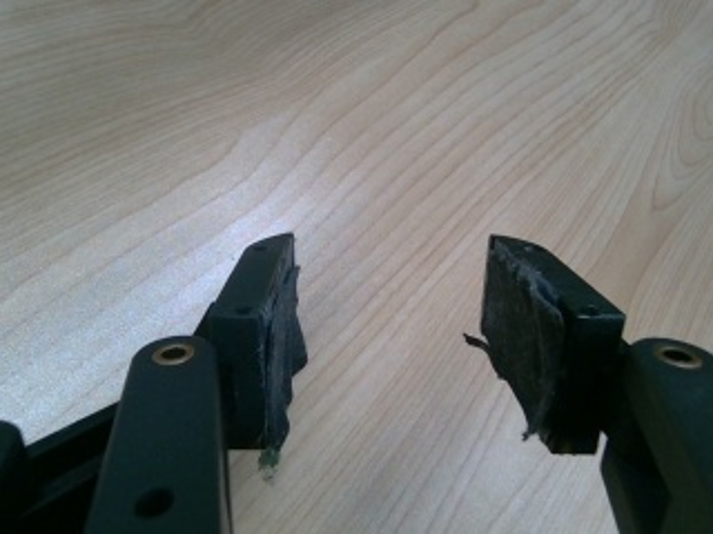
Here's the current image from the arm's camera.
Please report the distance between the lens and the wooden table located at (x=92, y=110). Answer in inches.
5.6 in or so.
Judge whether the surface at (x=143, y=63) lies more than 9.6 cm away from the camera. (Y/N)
Y
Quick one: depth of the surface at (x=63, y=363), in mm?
The camera is 113 mm from the surface at (x=63, y=363).
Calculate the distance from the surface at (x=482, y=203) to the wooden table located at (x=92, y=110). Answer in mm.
Around 136 mm, point to point.
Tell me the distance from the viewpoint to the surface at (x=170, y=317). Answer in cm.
12.7 cm, roughly.
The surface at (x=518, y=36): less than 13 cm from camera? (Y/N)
N
